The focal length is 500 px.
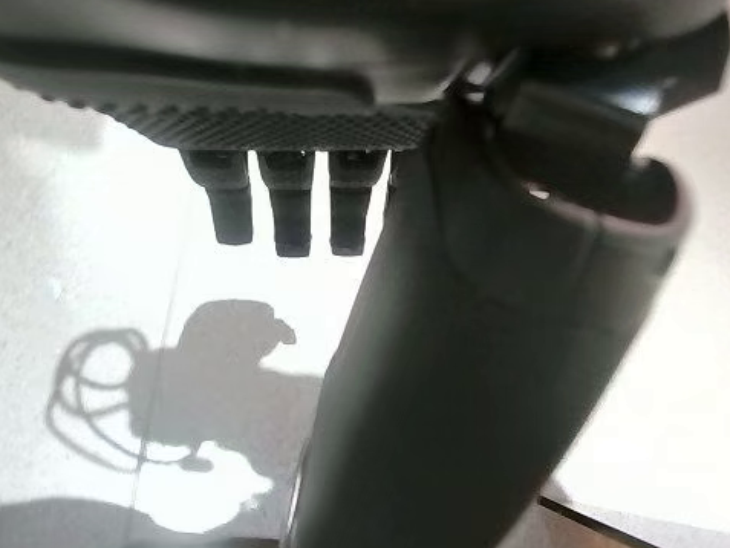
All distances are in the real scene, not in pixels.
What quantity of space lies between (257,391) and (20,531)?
227 mm

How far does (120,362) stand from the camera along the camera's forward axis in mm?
476

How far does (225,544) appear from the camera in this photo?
45.0cm

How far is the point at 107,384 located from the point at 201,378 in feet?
0.28

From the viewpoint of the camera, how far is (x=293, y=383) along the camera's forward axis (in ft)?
1.70

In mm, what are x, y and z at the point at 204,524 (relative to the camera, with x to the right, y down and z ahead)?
(-147, 228, 451)

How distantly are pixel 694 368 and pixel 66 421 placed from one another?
729 mm

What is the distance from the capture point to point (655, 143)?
79.8 centimetres

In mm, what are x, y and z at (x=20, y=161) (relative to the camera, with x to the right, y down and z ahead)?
(-373, -122, 514)

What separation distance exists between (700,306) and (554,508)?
0.36 m

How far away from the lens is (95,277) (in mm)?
496

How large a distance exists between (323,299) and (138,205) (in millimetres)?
230

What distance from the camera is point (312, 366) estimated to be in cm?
53.0

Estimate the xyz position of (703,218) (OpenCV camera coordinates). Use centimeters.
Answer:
(50.2, -8.4, 76.6)

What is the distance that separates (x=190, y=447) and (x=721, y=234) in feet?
2.58

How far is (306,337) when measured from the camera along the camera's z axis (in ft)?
1.77

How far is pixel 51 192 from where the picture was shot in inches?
20.16

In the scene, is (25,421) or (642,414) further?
(642,414)

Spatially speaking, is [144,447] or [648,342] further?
[648,342]

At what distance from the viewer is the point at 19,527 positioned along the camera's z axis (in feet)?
1.35
